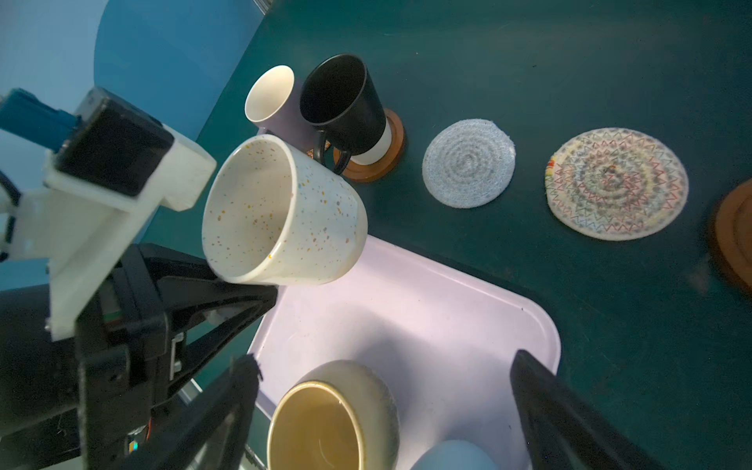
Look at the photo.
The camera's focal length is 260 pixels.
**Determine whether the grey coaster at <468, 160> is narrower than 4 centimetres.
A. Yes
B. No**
B.

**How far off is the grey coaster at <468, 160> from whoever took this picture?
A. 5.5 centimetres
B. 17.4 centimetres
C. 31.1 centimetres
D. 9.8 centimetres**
C.

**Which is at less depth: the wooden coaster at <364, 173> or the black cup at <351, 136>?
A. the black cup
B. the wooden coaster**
A.

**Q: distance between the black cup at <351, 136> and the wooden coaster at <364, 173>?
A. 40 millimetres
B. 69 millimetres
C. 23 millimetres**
B.

